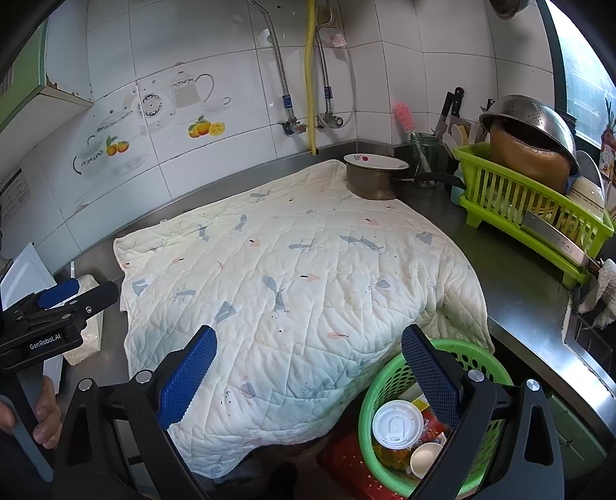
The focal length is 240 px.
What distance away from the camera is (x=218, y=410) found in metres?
0.24

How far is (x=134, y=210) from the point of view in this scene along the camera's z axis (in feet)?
1.64

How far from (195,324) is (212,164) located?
0.43m

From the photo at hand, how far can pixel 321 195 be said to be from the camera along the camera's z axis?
671 millimetres

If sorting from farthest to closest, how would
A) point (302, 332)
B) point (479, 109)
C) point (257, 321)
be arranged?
point (479, 109) → point (257, 321) → point (302, 332)

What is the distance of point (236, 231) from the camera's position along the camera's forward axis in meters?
0.57

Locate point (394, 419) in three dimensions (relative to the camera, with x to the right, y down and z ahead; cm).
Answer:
(15.3, 27.7, 33.1)

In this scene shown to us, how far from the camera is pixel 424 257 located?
398 mm

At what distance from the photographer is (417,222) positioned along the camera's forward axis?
50.0 centimetres

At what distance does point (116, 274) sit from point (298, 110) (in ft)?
2.35

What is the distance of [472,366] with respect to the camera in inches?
12.57

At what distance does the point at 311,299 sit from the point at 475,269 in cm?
31.9

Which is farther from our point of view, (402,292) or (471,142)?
(471,142)

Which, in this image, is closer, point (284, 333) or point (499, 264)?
point (284, 333)

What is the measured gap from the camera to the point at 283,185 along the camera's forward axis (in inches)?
26.83

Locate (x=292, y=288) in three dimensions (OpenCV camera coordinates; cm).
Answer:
(-2.5, 4.4, 39.8)

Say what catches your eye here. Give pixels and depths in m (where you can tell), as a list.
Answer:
- small cream cup (426, 458)
- lime dish rack (494, 215): 0.394 m
- green perforated basket (481, 365)
- white lidded cup (396, 422): 0.325 m
- red stool (343, 453): 0.406 m

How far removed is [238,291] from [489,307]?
439 millimetres
